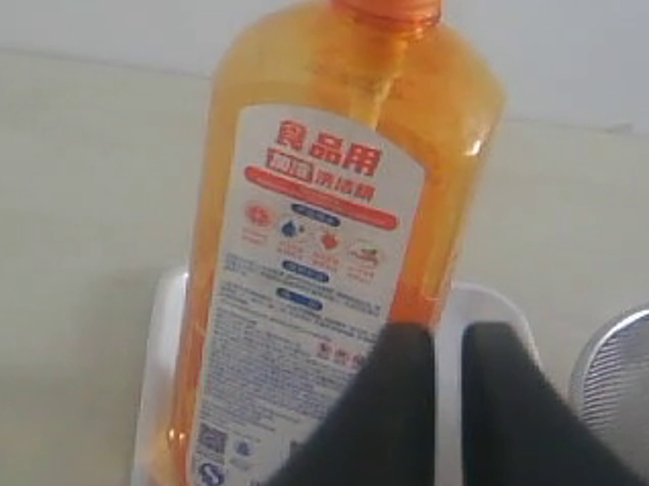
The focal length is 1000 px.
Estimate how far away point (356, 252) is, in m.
0.325
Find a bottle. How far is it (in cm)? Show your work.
Location: (356, 111)
Opposite edges: (210, 104), (475, 181)
Size in pixels = √((475 - 210)² + (181 - 104)²) = 276 px
Physical size ≈ 8.8 cm
Depth = focal length × physical size / size in pixels = 1000 × 8.8 / 276 = 31.9 cm
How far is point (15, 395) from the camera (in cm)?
42.7
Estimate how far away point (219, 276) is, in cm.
34.4
